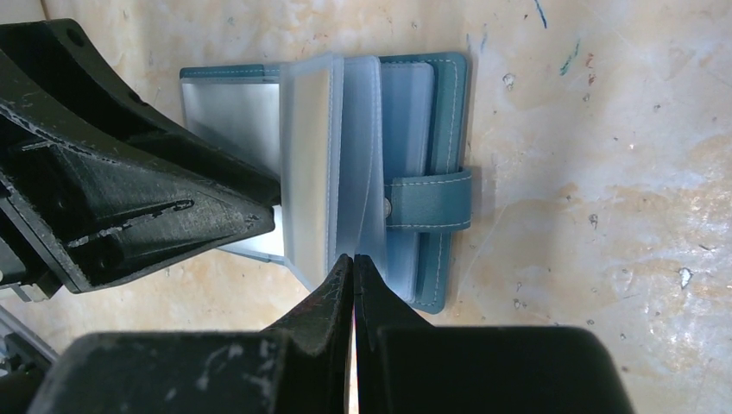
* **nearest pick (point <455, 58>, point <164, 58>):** point <455, 58>
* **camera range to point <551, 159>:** 0.130 metres
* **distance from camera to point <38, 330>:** 0.441 metres
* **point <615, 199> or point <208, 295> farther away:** point <208, 295>
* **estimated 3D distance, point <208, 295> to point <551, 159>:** 0.220 metres
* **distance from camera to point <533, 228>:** 0.137 metres
